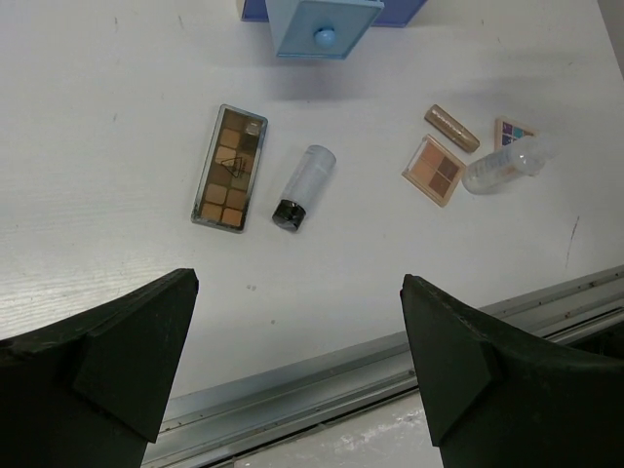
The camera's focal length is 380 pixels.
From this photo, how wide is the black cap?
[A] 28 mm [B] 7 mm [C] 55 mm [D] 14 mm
[A] 28 mm
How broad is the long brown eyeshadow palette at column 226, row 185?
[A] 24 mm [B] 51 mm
[B] 51 mm
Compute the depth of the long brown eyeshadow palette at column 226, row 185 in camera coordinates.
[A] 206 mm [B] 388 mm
[B] 388 mm
